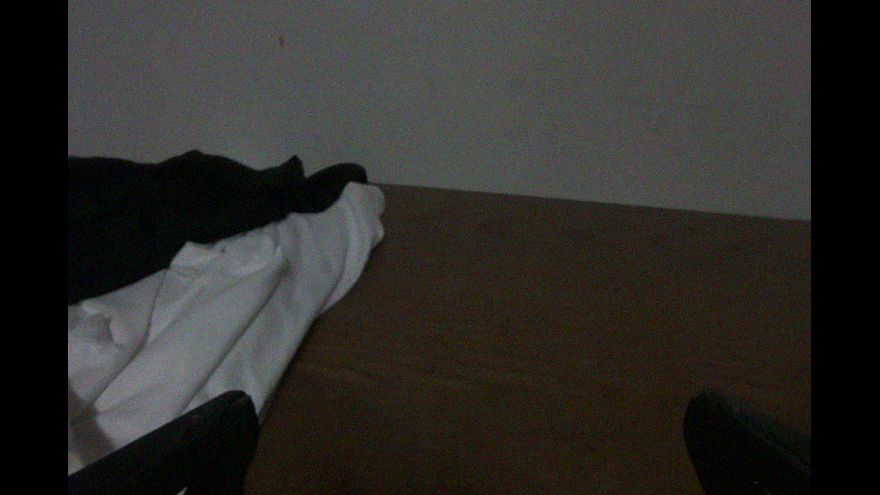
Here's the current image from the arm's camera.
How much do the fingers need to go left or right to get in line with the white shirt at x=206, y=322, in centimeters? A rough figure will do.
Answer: left 17cm
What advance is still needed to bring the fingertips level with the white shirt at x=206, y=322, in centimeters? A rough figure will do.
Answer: 17cm
